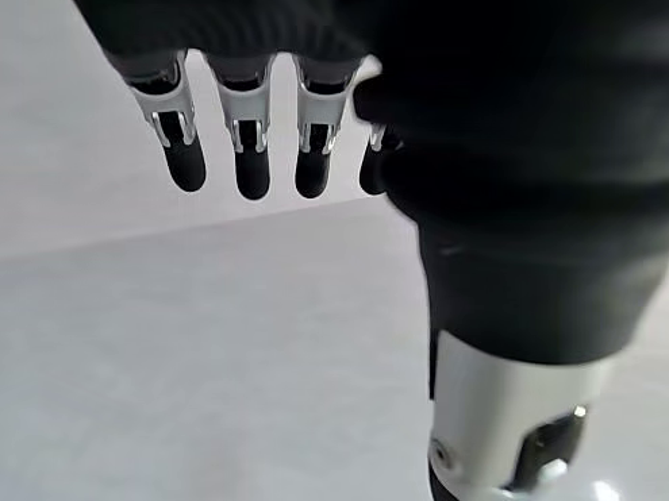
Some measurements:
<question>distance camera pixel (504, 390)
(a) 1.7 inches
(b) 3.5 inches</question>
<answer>b</answer>
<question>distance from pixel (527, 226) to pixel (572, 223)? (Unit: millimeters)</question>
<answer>6 millimeters</answer>
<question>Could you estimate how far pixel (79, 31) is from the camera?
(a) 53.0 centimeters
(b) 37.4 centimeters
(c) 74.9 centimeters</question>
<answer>c</answer>
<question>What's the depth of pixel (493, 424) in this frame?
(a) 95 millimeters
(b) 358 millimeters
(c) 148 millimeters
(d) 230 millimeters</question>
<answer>a</answer>
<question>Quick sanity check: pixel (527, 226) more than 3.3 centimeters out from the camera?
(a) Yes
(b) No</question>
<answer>a</answer>
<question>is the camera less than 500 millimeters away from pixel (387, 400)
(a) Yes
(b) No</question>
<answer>b</answer>
